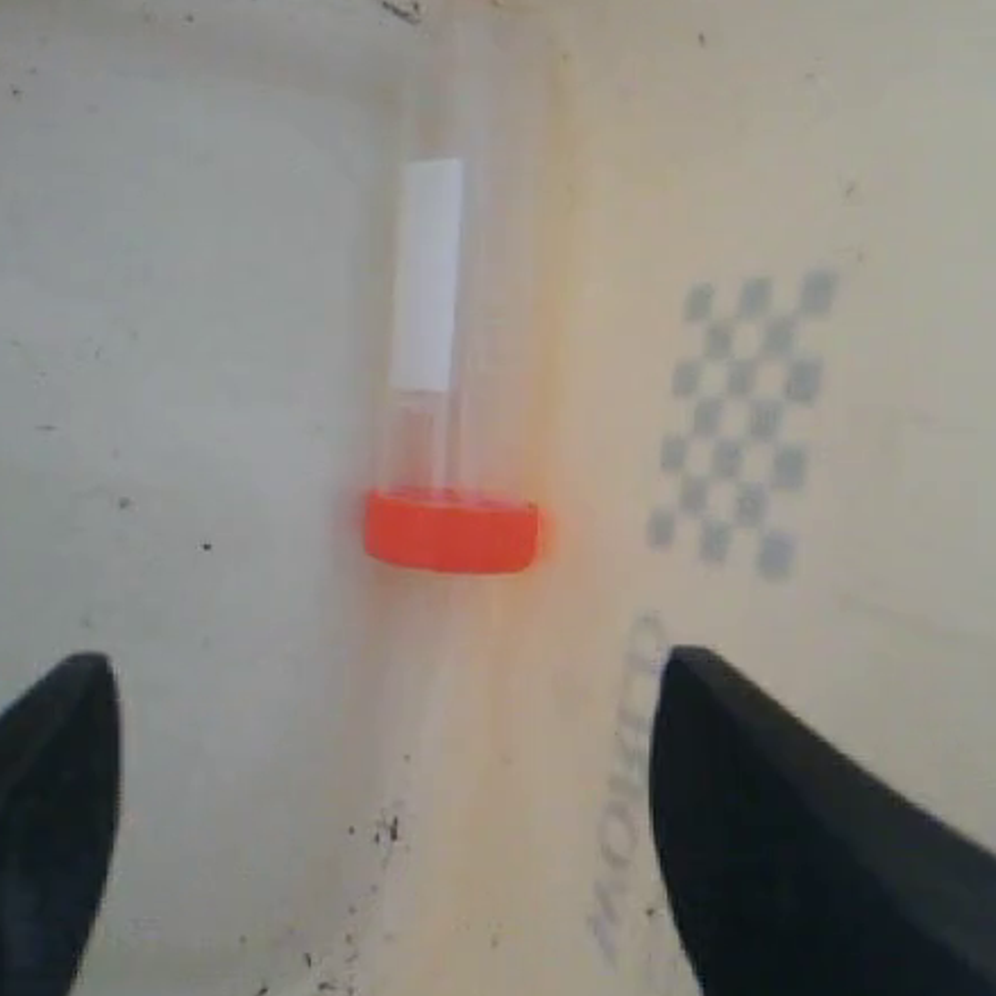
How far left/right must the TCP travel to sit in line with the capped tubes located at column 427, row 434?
Looks like 9 millimeters to the right.
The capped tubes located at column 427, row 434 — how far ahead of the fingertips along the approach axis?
Approximately 109 millimeters.
